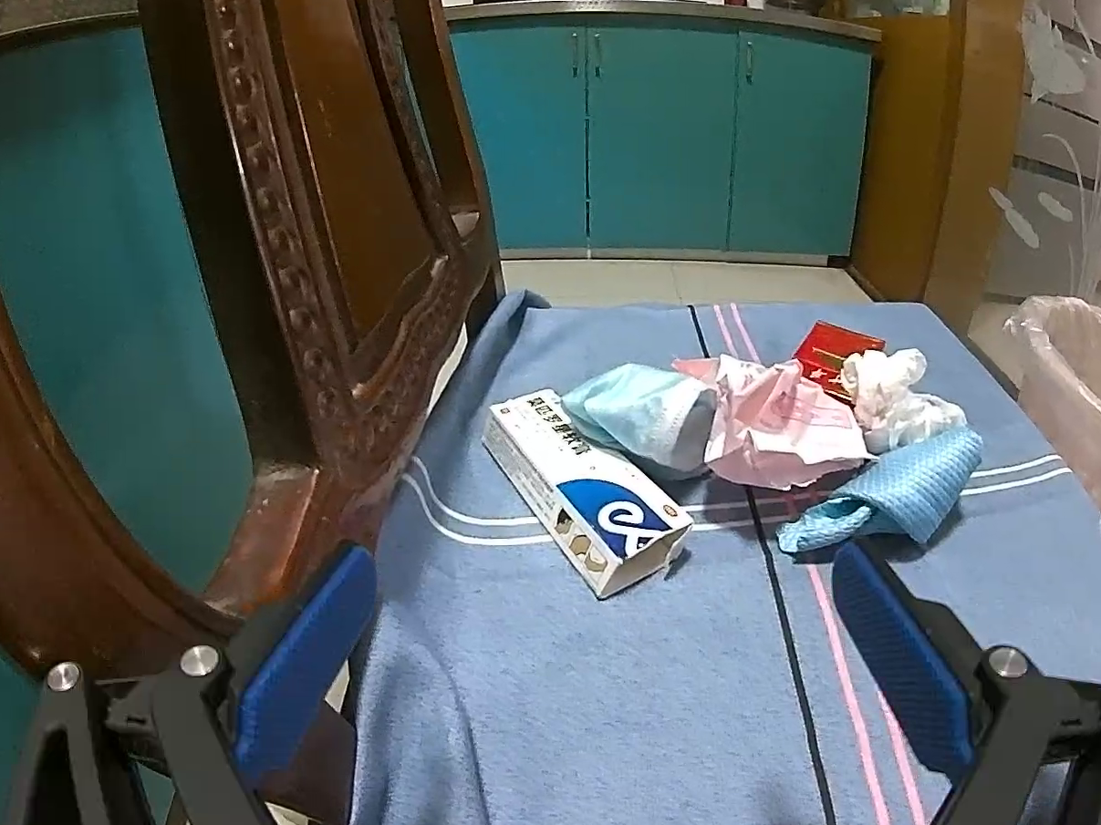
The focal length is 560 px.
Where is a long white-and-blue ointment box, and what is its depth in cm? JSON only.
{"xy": [606, 515], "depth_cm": 24.9}
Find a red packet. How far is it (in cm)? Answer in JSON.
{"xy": [829, 346], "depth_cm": 36.5}
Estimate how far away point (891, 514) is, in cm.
22.9
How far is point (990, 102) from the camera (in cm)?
86.9
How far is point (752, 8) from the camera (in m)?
1.236
